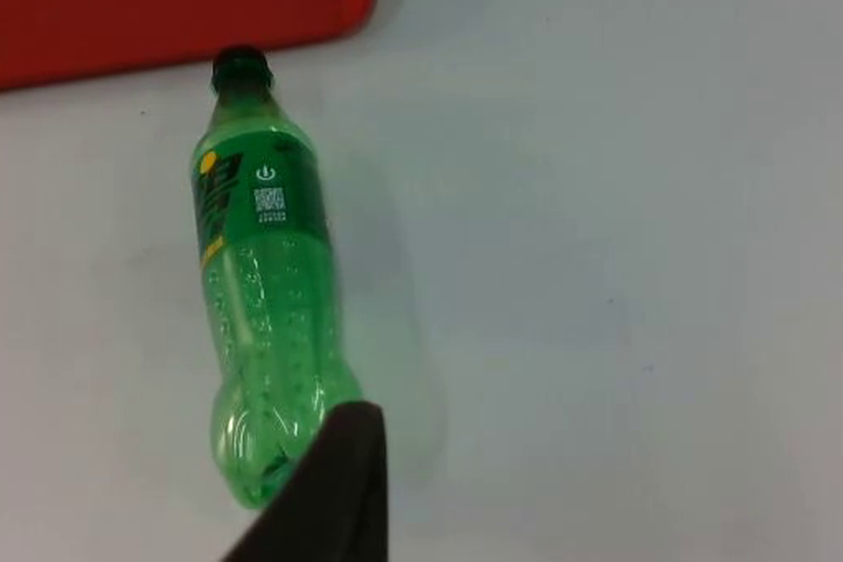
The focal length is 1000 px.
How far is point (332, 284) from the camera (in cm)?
42.9
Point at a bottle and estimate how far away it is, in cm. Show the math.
Location: (268, 266)
Endpoints: (204, 280), (332, 270)
Apparent size = √((332 - 204)² + (280 - 270)²) = 128 px
Actual size ≈ 5.4 cm
Distance from the camera = focal length × actual size / apparent size = 1000 × 5.4 / 128 = 42.2 cm
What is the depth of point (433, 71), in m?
0.57
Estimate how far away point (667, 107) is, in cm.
53.8
